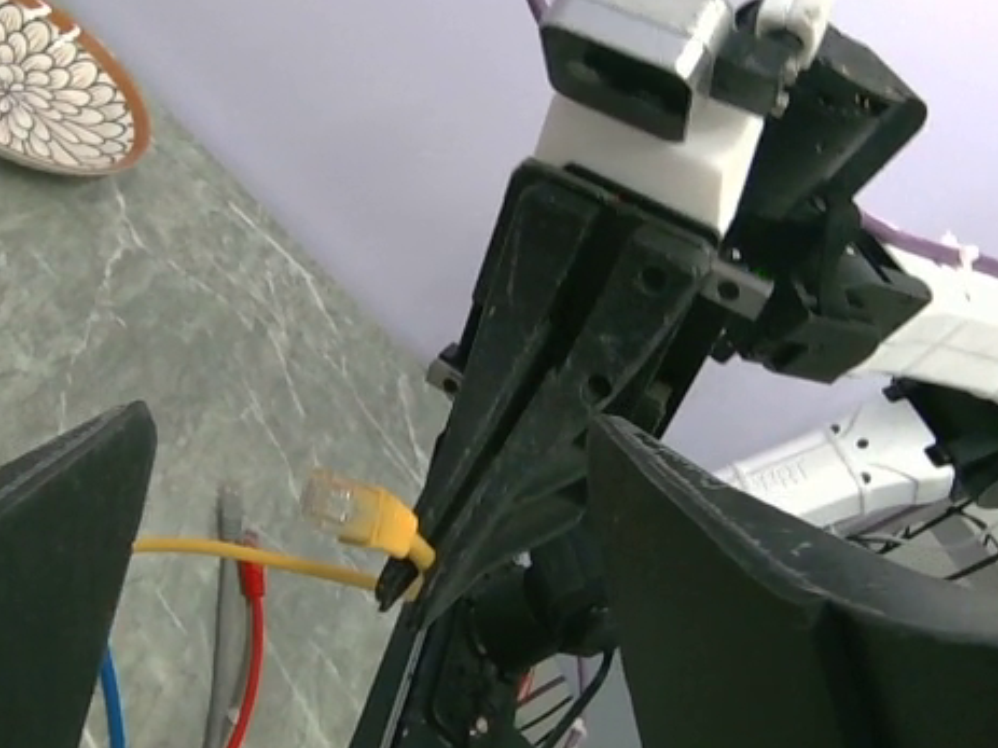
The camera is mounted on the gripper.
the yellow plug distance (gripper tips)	38 mm.
